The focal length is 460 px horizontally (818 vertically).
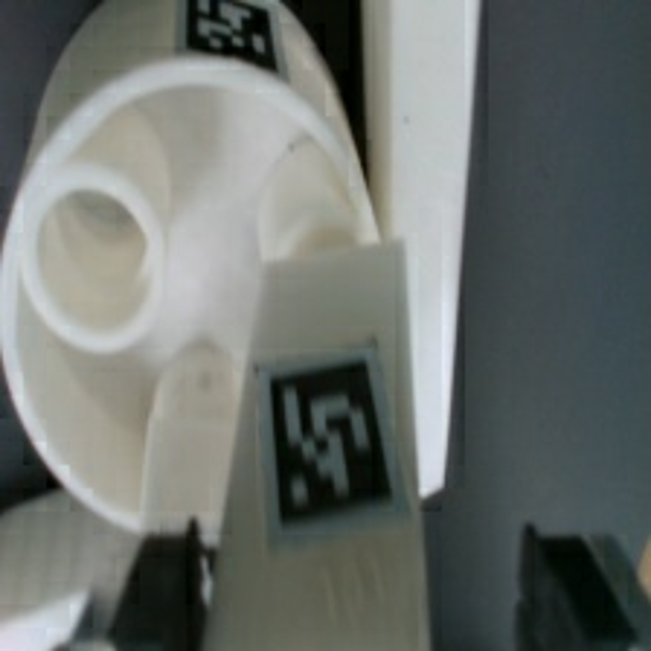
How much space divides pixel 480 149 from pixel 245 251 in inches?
3.23

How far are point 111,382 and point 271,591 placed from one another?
10.1 cm

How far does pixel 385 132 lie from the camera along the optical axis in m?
0.12

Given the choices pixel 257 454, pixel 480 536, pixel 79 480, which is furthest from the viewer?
pixel 480 536

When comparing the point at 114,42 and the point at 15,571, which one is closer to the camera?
the point at 114,42

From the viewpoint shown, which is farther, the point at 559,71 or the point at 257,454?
the point at 559,71

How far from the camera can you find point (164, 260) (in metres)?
0.12

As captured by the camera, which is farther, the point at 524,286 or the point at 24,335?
the point at 524,286

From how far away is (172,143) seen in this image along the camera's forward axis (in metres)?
0.12

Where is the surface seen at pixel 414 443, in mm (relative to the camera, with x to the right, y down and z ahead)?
(16, 13, 89)

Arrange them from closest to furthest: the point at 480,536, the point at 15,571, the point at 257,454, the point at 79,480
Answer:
the point at 257,454, the point at 79,480, the point at 15,571, the point at 480,536

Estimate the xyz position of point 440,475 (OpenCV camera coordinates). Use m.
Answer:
(0.043, 0.034, 0.179)

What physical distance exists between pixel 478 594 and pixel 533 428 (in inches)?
3.73

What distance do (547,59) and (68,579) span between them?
0.19 m

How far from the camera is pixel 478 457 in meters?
0.23

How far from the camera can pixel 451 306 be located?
0.457ft

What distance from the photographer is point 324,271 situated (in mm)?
106

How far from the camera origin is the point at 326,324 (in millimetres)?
100

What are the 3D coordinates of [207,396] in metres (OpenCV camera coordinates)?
(-0.039, 0.014, 0.145)

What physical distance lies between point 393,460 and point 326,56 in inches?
2.91

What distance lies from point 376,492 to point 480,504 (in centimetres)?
18.9

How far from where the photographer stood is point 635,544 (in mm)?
320

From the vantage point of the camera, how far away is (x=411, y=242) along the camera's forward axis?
12.6cm
